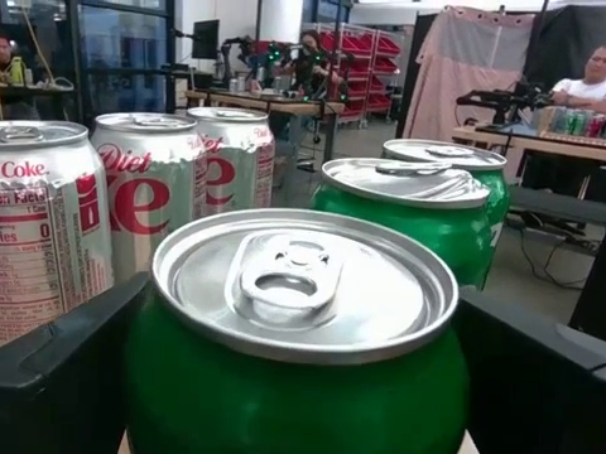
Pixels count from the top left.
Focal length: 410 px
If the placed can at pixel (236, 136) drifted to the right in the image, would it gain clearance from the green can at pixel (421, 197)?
No.
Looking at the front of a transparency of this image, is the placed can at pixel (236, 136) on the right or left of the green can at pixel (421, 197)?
Left.
